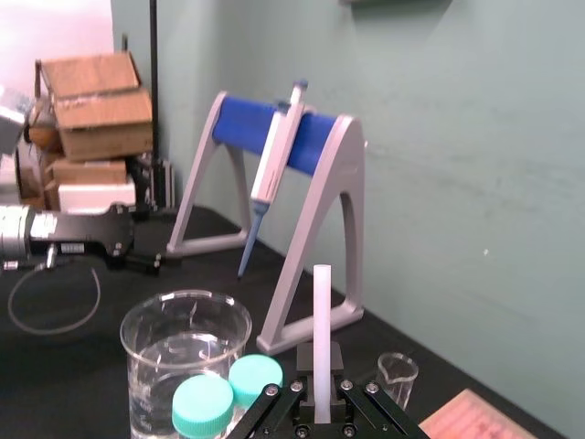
Prompt: Does point (103, 375) fall at a range of less than 89 centimeters from the camera? (yes/no)
Response: yes

Prompt: Range to point (488, 373)? Answer in cm.
Response: 68.4

Prompt: Tell me how far into the scene point (397, 119) sits, measured from the camera. Answer in cm.
Response: 75.2

Prompt: Determine the distance from point (397, 119) to point (103, 375). Answer in cm.
Response: 67.6

